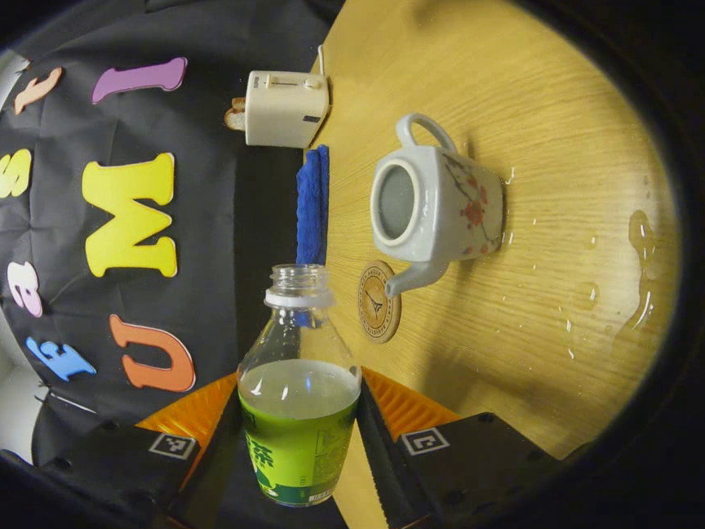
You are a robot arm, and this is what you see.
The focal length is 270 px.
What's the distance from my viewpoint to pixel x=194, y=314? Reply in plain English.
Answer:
Roughly 57 centimeters from the viewpoint.
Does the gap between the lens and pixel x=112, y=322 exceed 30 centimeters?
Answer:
Yes.
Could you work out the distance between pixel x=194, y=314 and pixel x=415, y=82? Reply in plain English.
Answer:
Around 69 centimeters, point to point.
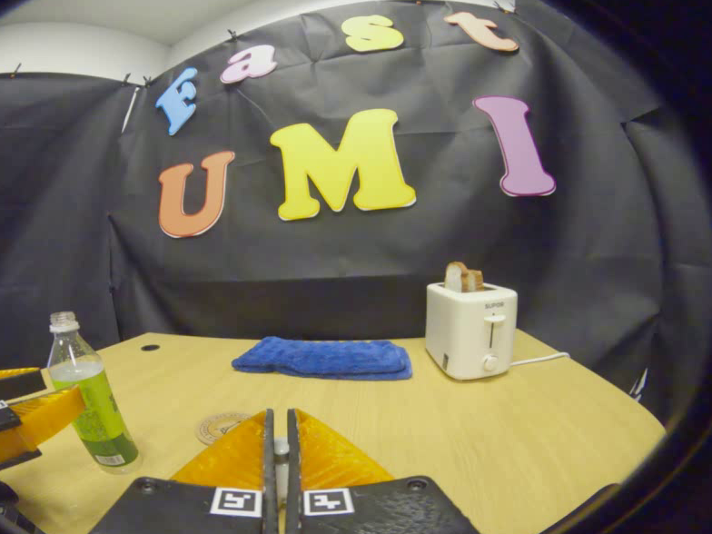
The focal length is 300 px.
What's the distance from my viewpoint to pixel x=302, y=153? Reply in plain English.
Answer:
Roughly 73 centimeters from the viewpoint.
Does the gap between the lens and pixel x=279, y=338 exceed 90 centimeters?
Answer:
No.
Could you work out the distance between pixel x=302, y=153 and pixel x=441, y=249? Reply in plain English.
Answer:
Around 45 centimeters, point to point.
